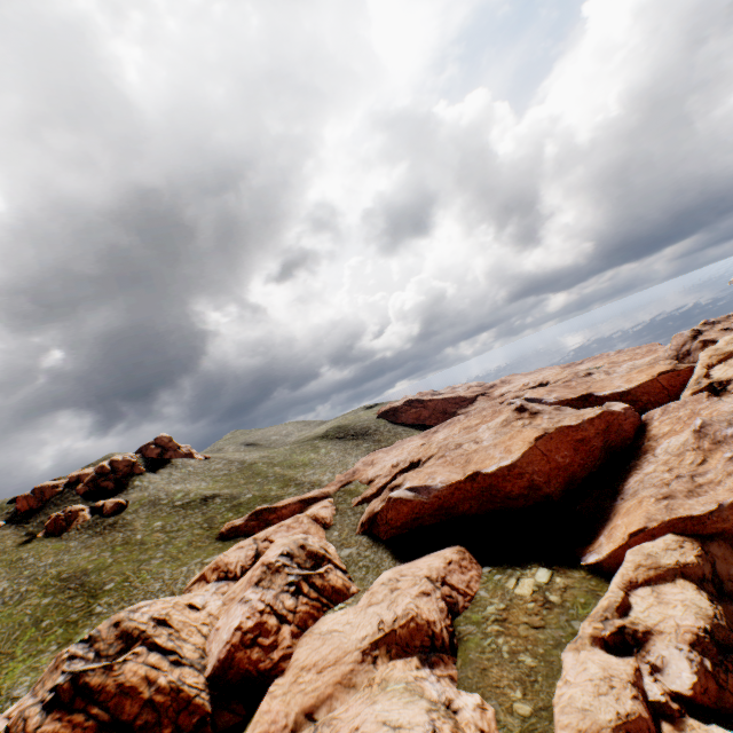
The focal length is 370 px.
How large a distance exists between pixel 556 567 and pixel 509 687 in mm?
13846

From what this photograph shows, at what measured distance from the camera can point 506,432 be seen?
57094 millimetres

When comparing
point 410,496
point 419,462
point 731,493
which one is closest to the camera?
point 731,493

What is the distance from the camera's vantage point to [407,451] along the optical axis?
68125 millimetres

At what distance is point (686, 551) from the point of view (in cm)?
2898

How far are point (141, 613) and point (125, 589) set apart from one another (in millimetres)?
16129

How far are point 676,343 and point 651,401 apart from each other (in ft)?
77.1

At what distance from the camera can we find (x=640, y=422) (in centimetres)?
5294

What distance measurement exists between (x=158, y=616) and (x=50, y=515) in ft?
159

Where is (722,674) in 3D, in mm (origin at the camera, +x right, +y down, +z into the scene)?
(21665, 18735, 22328)

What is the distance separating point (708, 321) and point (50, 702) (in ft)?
360

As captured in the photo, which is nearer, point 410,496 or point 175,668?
point 175,668

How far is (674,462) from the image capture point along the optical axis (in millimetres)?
40969

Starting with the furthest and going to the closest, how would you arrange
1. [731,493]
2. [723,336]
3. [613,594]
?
[723,336]
[731,493]
[613,594]

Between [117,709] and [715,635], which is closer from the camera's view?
[715,635]

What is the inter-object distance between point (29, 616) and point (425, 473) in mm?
50003

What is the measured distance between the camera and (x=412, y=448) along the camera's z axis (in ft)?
225

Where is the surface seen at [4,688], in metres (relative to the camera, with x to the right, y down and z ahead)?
(-32.79, 29.17, 33.16)

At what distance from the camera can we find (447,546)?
4309 cm

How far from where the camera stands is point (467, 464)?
51406 millimetres

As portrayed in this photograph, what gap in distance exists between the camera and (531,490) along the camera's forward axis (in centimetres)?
4556

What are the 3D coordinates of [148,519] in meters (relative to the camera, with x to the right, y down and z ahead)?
(-36.95, 25.89, 62.06)
